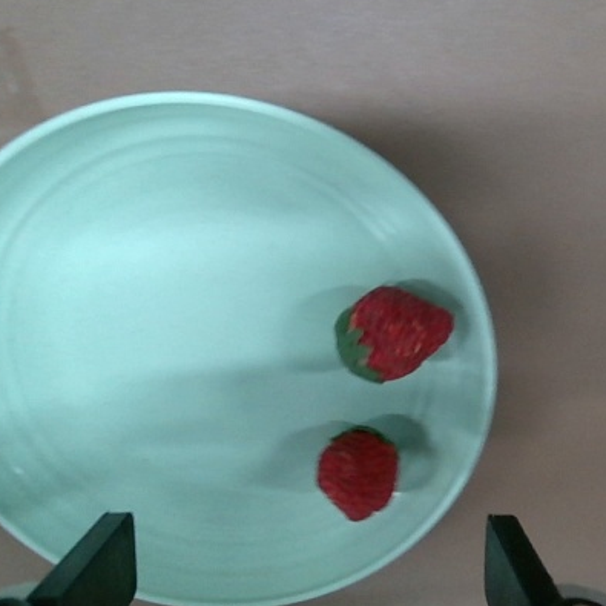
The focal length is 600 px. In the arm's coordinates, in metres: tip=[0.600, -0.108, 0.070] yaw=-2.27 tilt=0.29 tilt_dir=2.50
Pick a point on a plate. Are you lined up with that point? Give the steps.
Plate: at (135, 281)
Spot straight below the gripper: (319, 394)
Offset right in the image: about -0.065 m
Offset up in the image: about 0.047 m
Image right, in the arm's axes = (cos(yaw), sin(yaw)) = (cos(-2.27), sin(-2.27)) = (-0.644, -0.765)
Image up, in the arm's axes = (-sin(yaw), cos(yaw)) = (0.765, -0.644)
Move = offset right * image right + offset up * image up = -0.065 * (-0.644, -0.765) + 0.047 * (0.765, -0.644) = (0.078, 0.019) m
New position = tip + move = (0.600, -0.108) + (0.078, 0.019) = (0.678, -0.089) m
Distance to move = sqrt(0.078^2 + 0.019^2) = 0.080 m
Lined up (within 0.02 m)? 0.080 >= 0.02, so no
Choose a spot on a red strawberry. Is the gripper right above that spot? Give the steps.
Red strawberry: at (361, 461)
Spot straight below the gripper: (319, 394)
Offset right in the image: about 0.015 m
Offset up in the image: about -0.018 m
Image right, in the arm's axes = (cos(yaw), sin(yaw)) = (cos(-2.27), sin(-2.27)) = (-0.644, -0.765)
Image up, in the arm's axes = (-sin(yaw), cos(yaw)) = (0.765, -0.644)
Move = offset right * image right + offset up * image up = 0.015 * (-0.644, -0.765) + (-0.018) * (0.765, -0.644) = (-0.023, 0.000) m
New position = tip + move = (0.600, -0.108) + (-0.023, 0.000) = (0.577, -0.108) m
Distance to move = sqrt((-0.023)^2 + 0.000^2) = 0.023 m
Lined up (within 0.02 m)? 0.023 >= 0.02, so no
